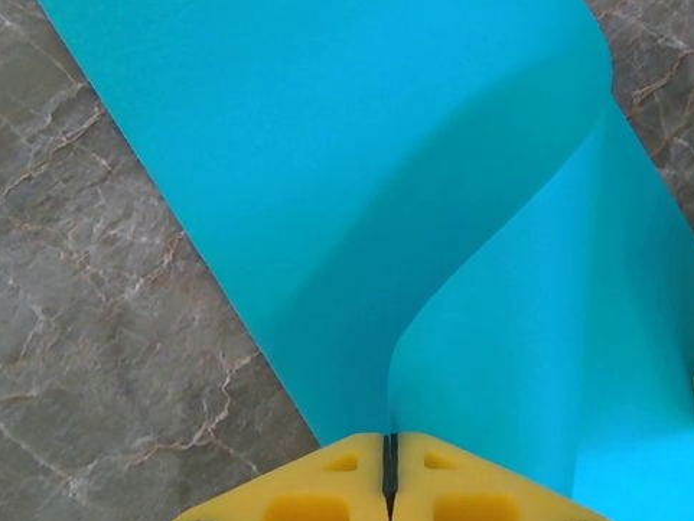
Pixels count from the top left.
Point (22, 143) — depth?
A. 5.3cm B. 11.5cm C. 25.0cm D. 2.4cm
B. 11.5cm
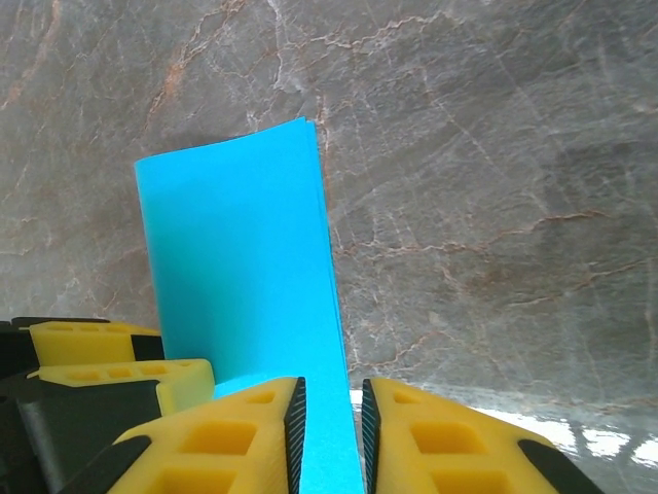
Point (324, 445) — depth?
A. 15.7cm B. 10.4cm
A. 15.7cm
